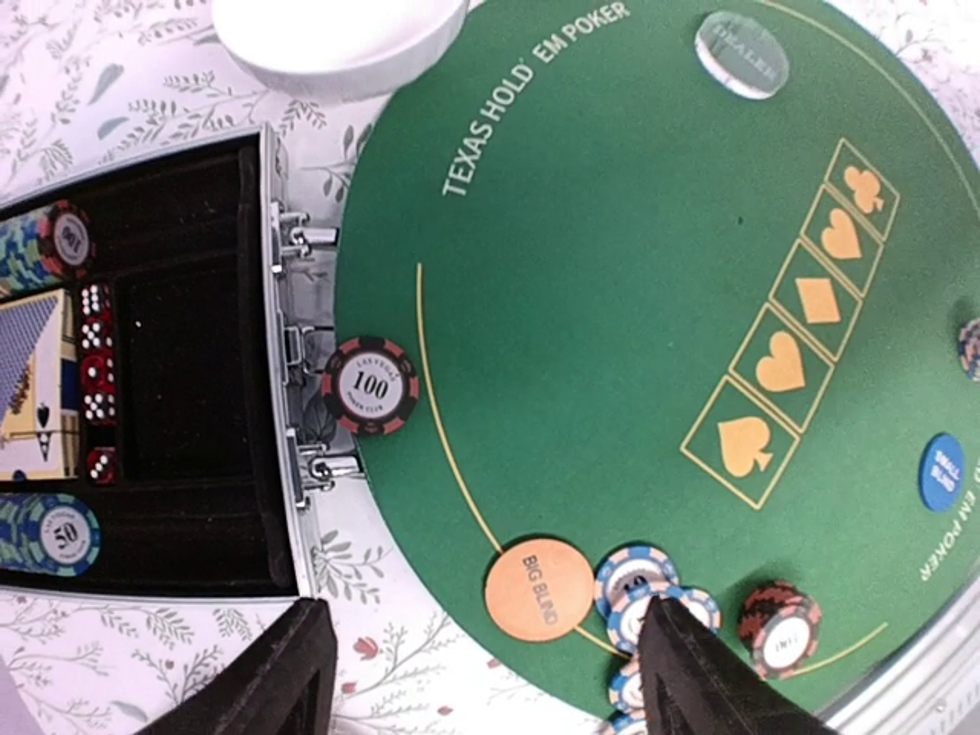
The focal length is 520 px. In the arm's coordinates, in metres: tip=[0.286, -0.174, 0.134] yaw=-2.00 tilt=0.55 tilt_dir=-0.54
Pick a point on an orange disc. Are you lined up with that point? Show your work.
Orange disc: pixel (539, 582)
Going straight down, the gripper lands at: (467, 513)
Offset right in the picture ≈ 0.031 m
Offset up in the picture ≈ -0.032 m
Picture right, in the arm's axes = (cos(yaw), sin(yaw)) = (cos(-2.00), sin(-2.00)) = (-0.416, -0.909)
Picture up, in the arm's axes = (-sin(yaw), cos(yaw)) = (0.909, -0.416)
Move = offset right × picture right + offset up × picture up = 0.031 × (-0.416, -0.909) + (-0.032) × (0.909, -0.416) = (-0.042, -0.015) m
Goal = tip + move = (0.286, -0.174) + (-0.042, -0.015) = (0.244, -0.189) m
Distance to move = √((-0.042)² + (-0.015)²) = 0.045 m
Lined up (within 0.02 m)? 0.045 ≥ 0.02, so no
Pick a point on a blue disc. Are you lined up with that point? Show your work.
Blue disc: pixel (934, 481)
Going straight down, the gripper lands at: (467, 513)
Offset right in the picture ≈ 0.281 m
Offset up in the picture ≈ -0.007 m, ignoring height (the point only appears above the landing spot because of the viewpoint)
Picture right, in the arm's axes = (cos(yaw), sin(yaw)) = (cos(-2.00), sin(-2.00)) = (-0.416, -0.909)
Picture up, in the arm's axes = (-sin(yaw), cos(yaw)) = (0.909, -0.416)
Move = offset right × picture right + offset up × picture up = 0.281 × (-0.416, -0.909) + (-0.007) × (0.909, -0.416) = (-0.123, -0.253) m
Goal = tip + move = (0.286, -0.174) + (-0.123, -0.253) = (0.163, -0.427) m
Distance to move = √((-0.123)² + (-0.253)²) = 0.281 m
Lined up (within 0.02 m)? 0.281 ≥ 0.02, so no
